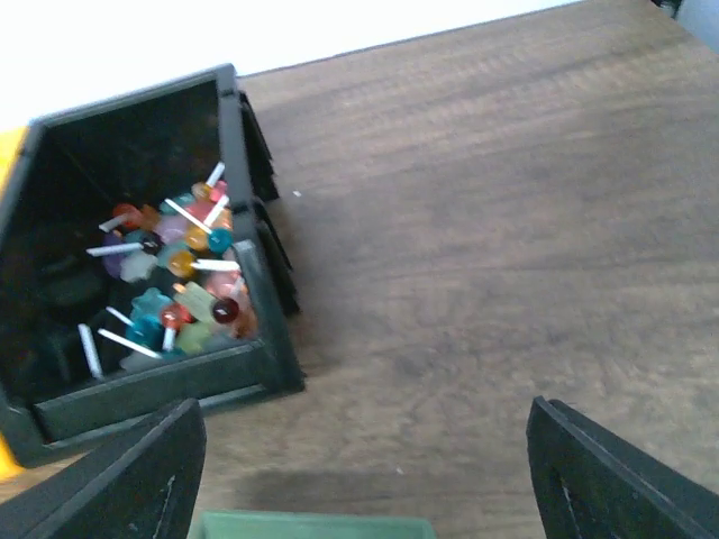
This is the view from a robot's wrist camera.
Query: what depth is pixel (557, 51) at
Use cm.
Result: 34.0
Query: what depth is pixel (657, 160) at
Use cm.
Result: 25.6
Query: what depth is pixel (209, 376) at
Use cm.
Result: 17.5
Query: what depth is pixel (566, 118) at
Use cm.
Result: 29.1
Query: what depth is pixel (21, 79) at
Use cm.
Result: 40.3
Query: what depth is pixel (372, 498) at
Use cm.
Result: 17.5
